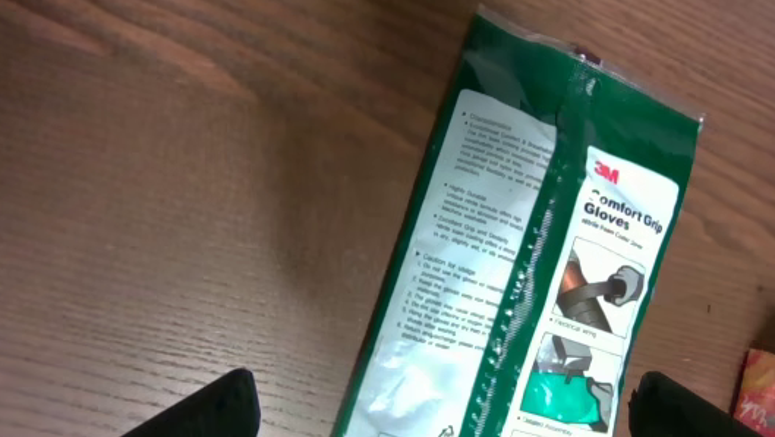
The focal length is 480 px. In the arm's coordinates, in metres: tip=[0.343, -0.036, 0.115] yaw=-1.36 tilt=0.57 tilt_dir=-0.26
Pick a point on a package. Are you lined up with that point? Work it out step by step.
Package: pixel (478, 411)
Going straight down, the gripper lands at: (360, 316)
Offset right in the picture ≈ 0.052 m
Offset up in the picture ≈ -0.042 m
Picture right, in the arm's axes = (cos(yaw), sin(yaw)) = (cos(-1.36), sin(-1.36)) = (0.209, -0.978)
Picture up, in the arm's axes = (-sin(yaw), cos(yaw)) = (0.978, 0.209)
Move = offset right · picture right + offset up · picture up = 0.052 · (0.209, -0.978) + (-0.042) · (0.978, 0.209) = (-0.030, -0.060) m
Goal = tip + move = (0.343, -0.036) + (-0.030, -0.060) = (0.313, -0.096) m
Distance to move = √((-0.030)² + (-0.060)²) = 0.067 m
Lined up (within 0.02 m)? 0.067 ≥ 0.02, so no
